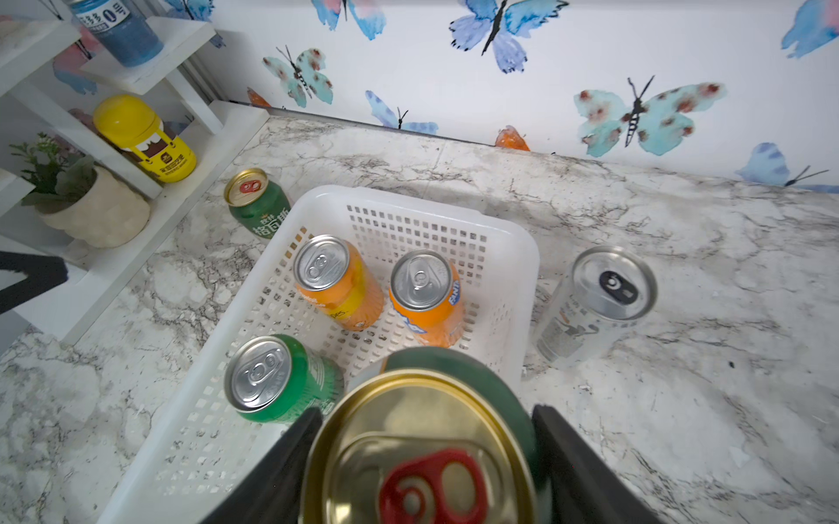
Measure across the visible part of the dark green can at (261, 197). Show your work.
True span ≈ 5.9 cm
Edges: (238, 221), (275, 183)
Span in pixels = √((275 - 238)² + (221 - 183)²) = 53 px
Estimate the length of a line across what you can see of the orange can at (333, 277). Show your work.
True span ≈ 11.2 cm
Edges: (309, 239), (365, 328)
Span in pixels = √((365 - 309)² + (328 - 239)²) = 105 px
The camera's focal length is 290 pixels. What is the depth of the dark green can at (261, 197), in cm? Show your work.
Depth = focal length × true span / span in pixels = 290 × 5.9 / 53 = 32.3 cm
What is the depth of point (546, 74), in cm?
38.1
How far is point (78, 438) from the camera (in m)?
0.345
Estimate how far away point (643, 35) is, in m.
0.318
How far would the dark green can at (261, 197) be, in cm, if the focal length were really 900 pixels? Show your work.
Depth = focal length × true span / span in pixels = 900 × 5.9 / 53 = 100.2 cm
